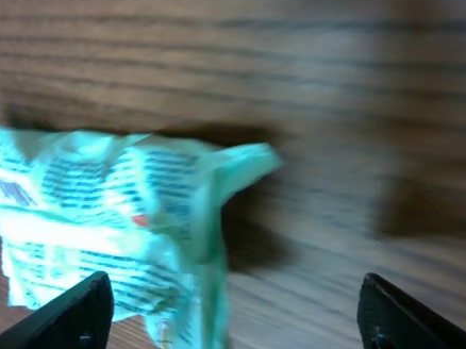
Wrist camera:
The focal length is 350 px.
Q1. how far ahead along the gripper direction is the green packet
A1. 24 millimeters

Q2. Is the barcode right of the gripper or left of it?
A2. left

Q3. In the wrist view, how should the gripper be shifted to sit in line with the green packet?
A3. left 41 millimeters and up 15 millimeters

